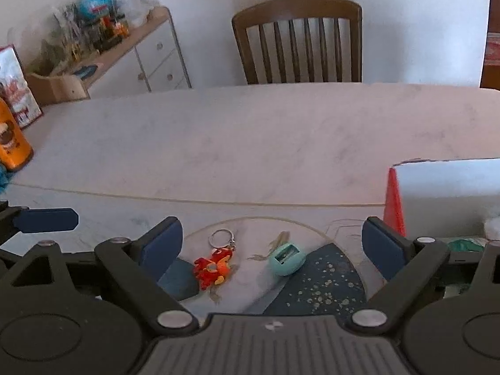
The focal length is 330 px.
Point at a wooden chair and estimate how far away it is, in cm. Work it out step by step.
Position in the image: (298, 42)
Edges: (235, 41), (362, 37)
Apparent span = √((362 - 235)² + (41 - 37)²) = 127 px
Actual span ≈ 44.4 cm
Distance from the camera = focal length · actual span / apparent span = 330 · 44.4 / 127 = 115.4 cm
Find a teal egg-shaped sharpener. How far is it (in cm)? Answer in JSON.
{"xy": [286, 259], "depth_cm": 32.6}
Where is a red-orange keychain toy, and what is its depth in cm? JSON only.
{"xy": [213, 266], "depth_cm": 33.0}
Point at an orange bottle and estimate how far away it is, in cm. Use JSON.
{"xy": [1, 135], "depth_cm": 50.9}
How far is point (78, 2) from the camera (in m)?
1.089
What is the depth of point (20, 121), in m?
0.702
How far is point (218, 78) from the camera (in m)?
1.418
